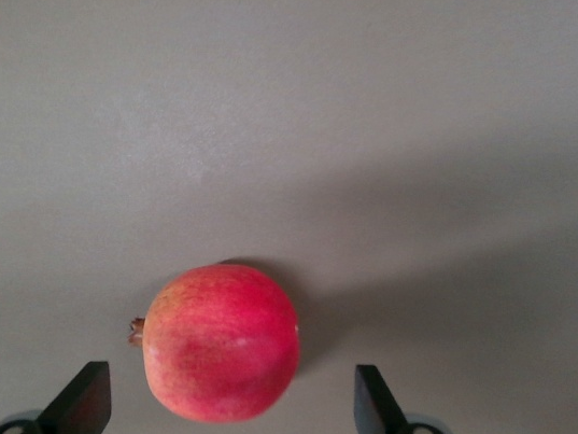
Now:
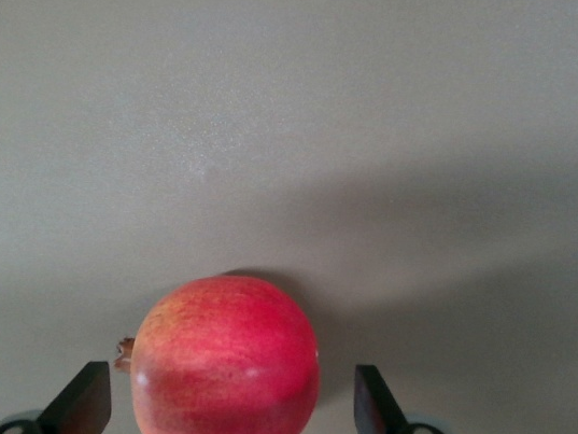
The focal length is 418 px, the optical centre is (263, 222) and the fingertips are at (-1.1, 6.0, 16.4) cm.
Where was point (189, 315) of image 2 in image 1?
[190, 296]
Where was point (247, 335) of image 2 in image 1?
[237, 312]
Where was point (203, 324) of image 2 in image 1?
[202, 304]
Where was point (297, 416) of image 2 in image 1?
[280, 376]
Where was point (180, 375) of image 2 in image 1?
[183, 344]
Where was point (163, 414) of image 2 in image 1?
[170, 375]
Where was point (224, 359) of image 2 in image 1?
[219, 330]
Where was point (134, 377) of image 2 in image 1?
[145, 348]
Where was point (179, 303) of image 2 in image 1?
[181, 287]
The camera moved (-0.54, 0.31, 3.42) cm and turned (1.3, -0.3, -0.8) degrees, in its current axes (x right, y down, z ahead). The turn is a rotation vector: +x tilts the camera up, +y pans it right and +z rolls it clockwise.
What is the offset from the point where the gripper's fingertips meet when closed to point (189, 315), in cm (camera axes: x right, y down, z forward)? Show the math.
Same point in image 1: (190, 296)
Lens distortion: small
Without the rotation = (190, 296) rotated by (-1.3, 0.3, 0.8) degrees = (191, 305)
Shift in y = 305 - 315 = -10 px
Pixels from centre = 305 - 222 = 83 px
Depth = (focal length · move down - pixels from centre · move ahead) / shift = (418 · 0.31 - 83 · 3.42) / (-10) = (129.58 - 283.86) / (-10) = -154.28 / (-10) = 15.4 cm
Right of the camera = (x - centre x) · depth / focal length = (189 - 263) · 15.4 / 418 = -2.7 cm
Down from the camera = (y - centre y) · depth / focal length = (315 - 222) · 15.4 / 418 = 3.4 cm
Offset = (right, down, depth) - fingertips = (-2.7, 3.4, 15.4) - (-1.1, 6.0, 16.4) = (-1.6, -2.6, -1.0) cm
Would the fingertips close on that exact spot? no
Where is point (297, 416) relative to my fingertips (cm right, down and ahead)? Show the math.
Same point in image 1: (280, 376)
Lens distortion: small
Without the rotation = (280, 376) rotated by (-1.3, 0.3, 0.8) degrees = (280, 387)
Shift in y = 387 - 416 = -29 px
Pixels from centre = 387 - 222 = 165 px
Depth = (focal length · move down - pixels from centre · move ahead) / shift = (418 · 0.31 - 165 · 3.42) / (-29) = (129.58 - 564.3) / (-29) = -434.72 / (-29) = 15.0 cm
Right of the camera = (x - centre x) · depth / focal length = (297 - 263) · 15.0 / 418 = 1.2 cm
Down from the camera = (y - centre y) · depth / focal length = (416 - 222) · 15.0 / 418 = 7.0 cm
Offset = (right, down, depth) - fingertips = (1.2, 7.0, 15.0) - (-1.1, 6.0, 16.4) = (2.3, 1.0, -1.4) cm
Would the fingertips close on that exact spot? maybe
